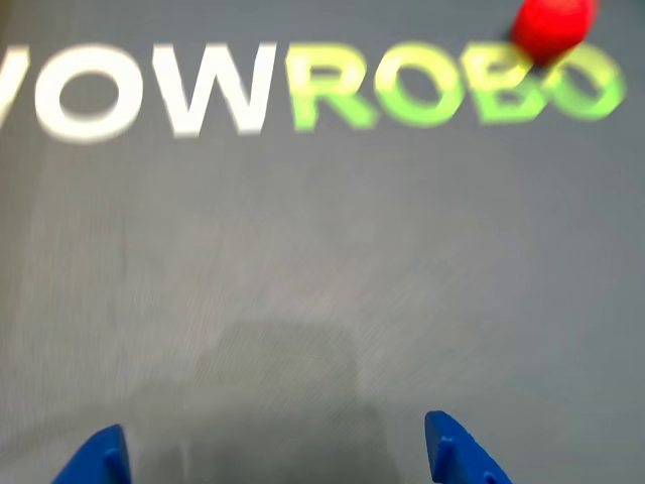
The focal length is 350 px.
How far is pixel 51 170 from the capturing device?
0.19 meters

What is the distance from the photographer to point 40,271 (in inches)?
6.80

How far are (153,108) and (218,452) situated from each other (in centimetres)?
19.1

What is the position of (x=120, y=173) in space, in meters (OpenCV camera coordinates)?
(-0.111, -0.040, 0.195)

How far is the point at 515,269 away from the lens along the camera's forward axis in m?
0.20

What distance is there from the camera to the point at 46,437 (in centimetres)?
15.0

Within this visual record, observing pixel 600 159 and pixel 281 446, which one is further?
pixel 600 159

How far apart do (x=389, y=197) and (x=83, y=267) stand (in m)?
0.17

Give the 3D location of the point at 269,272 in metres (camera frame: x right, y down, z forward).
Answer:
(-0.027, 0.014, 0.186)

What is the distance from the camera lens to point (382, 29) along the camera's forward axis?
0.840ft

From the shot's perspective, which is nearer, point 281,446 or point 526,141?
point 281,446

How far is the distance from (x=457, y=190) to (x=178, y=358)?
0.600 feet

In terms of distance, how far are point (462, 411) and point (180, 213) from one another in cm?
17.9

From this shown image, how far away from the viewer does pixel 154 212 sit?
0.19 m

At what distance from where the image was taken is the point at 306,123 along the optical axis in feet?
0.72

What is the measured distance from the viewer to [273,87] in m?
0.23
